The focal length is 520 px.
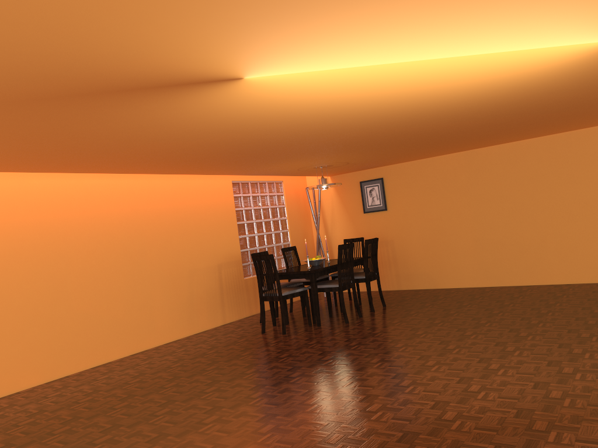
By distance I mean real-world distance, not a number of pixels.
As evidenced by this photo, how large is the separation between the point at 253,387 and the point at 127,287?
2.18 metres

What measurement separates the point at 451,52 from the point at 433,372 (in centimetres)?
200

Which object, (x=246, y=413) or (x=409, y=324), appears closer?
(x=246, y=413)

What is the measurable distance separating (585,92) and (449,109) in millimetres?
952

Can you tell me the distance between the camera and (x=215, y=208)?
6.22 m

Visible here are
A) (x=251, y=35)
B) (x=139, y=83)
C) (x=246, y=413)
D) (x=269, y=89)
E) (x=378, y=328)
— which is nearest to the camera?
(x=251, y=35)

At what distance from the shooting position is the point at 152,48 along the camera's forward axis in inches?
70.9

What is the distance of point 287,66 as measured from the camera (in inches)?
86.3

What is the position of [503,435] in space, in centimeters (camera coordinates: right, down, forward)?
(91, 94, 230)

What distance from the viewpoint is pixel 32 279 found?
4358 millimetres

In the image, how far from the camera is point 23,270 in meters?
4.30

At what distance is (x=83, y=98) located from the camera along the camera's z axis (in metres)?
2.28

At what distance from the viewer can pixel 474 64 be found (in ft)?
8.32

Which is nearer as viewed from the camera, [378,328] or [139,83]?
[139,83]

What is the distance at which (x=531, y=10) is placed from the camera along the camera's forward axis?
6.23ft

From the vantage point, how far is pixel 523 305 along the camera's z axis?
16.5ft

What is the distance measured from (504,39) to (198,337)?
170 inches

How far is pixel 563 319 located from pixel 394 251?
118 inches

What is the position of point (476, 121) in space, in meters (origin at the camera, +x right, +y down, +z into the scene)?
(1.47, -0.85, 4.29)

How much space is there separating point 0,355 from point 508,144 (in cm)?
564

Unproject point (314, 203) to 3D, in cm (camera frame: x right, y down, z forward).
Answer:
(23, -30, 760)

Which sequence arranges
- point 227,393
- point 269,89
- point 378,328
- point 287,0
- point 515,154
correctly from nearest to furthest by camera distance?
point 287,0
point 269,89
point 227,393
point 378,328
point 515,154

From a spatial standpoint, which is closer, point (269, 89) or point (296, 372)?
point (269, 89)
